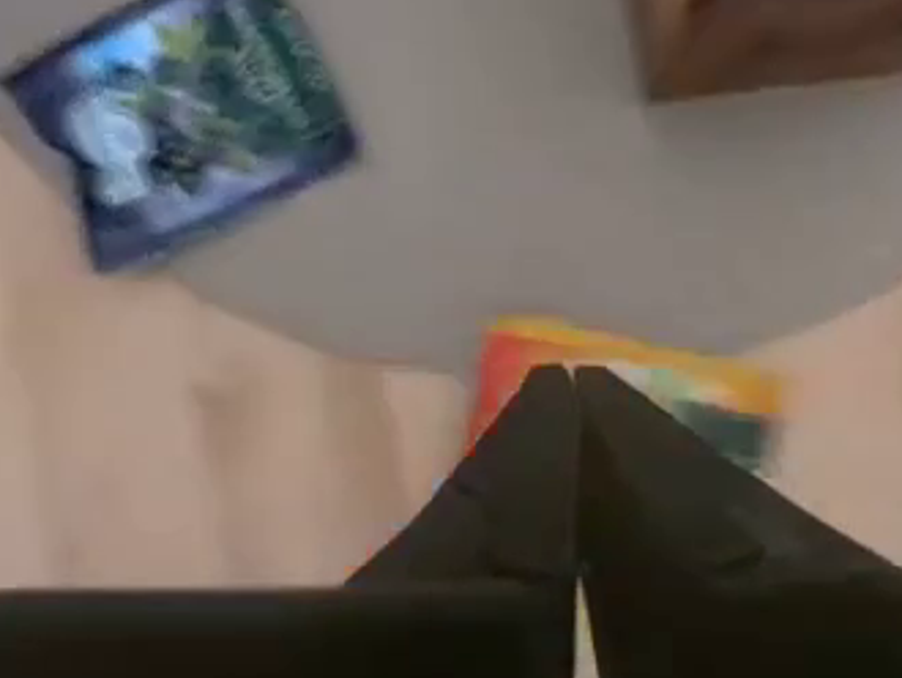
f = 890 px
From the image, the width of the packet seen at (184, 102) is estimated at 2.7 in.
